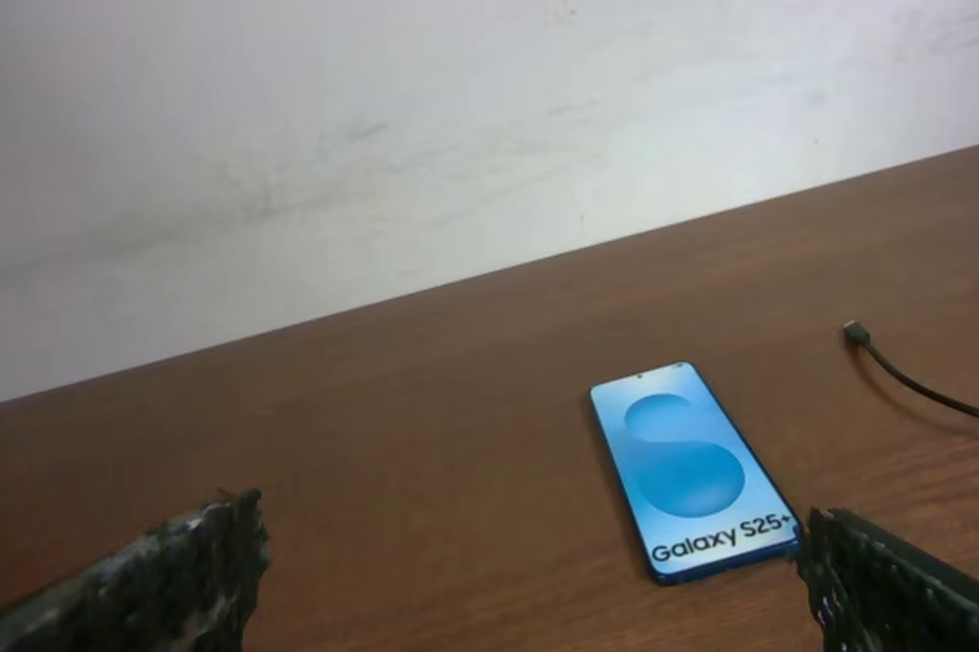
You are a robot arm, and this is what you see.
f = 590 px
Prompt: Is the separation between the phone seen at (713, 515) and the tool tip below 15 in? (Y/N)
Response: Y

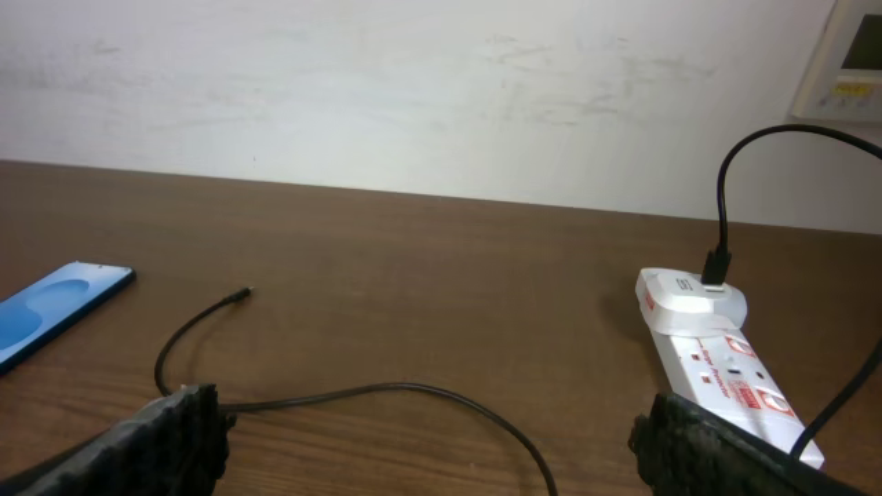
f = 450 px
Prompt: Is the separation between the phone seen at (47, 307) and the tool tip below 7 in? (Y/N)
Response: N

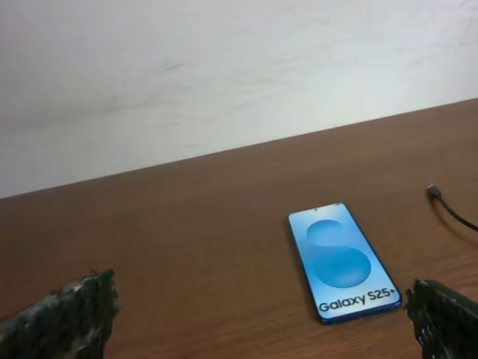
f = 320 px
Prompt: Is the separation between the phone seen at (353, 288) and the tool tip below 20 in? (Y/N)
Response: Y

